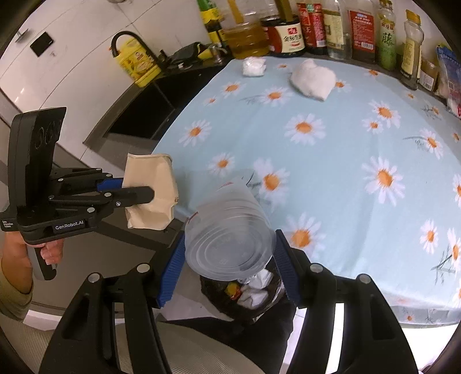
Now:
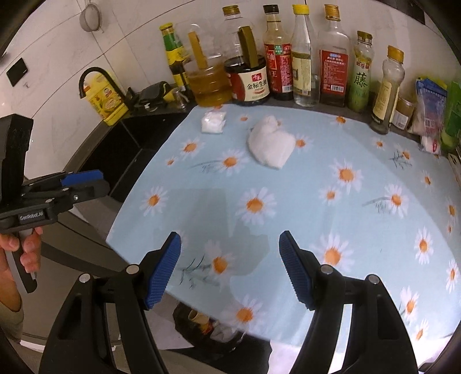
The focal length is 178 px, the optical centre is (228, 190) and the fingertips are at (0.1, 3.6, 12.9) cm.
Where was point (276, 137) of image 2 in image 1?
[318, 71]
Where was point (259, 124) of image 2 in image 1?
[299, 66]
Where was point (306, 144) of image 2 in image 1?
[344, 86]
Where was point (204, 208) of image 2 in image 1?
[251, 132]
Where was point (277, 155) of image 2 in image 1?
[320, 86]
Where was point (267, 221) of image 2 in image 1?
[317, 141]
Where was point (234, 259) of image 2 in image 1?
[287, 175]
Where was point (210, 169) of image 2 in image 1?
[254, 102]
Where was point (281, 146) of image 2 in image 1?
[323, 79]
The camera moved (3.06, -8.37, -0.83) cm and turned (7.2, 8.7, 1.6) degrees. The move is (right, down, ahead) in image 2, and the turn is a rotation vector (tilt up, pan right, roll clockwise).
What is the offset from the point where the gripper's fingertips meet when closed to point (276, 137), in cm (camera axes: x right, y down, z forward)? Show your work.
Match in image 1: (318, 71)
Lens distortion: too large to triangulate
Depth by eye: about 25.7 cm
Right of the camera: about 7.4 cm
Down from the camera: about -8.2 cm
From the fingertips = (right, down, depth) - fingertips = (7.4, -8.2, 25.7) - (0.1, 3.6, 12.9) = (7.3, -11.8, 12.8) cm
Is that point where the fingertips would close? no
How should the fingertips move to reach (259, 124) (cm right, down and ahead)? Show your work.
Match in image 1: (299, 66)
Lens distortion: too large to triangulate
Depth by eye: about 28.6 cm
Right of the camera: about 5.3 cm
Down from the camera: about -11.4 cm
From the fingertips = (right, down, depth) - fingertips = (5.3, -11.4, 28.6) - (0.1, 3.6, 12.9) = (5.2, -15.0, 15.7) cm
Is that point where the fingertips would close? no
